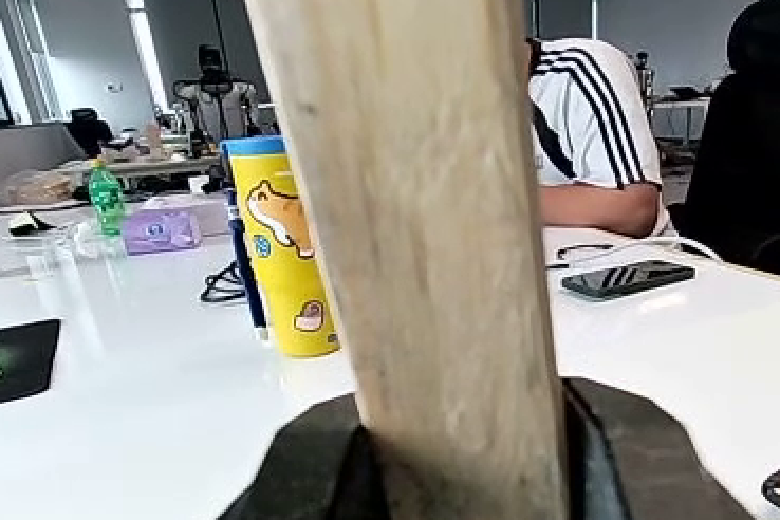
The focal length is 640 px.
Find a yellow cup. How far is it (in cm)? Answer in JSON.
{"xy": [280, 242], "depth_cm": 46.1}
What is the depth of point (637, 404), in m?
0.077
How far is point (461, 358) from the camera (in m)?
0.070
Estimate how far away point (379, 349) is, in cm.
7.0
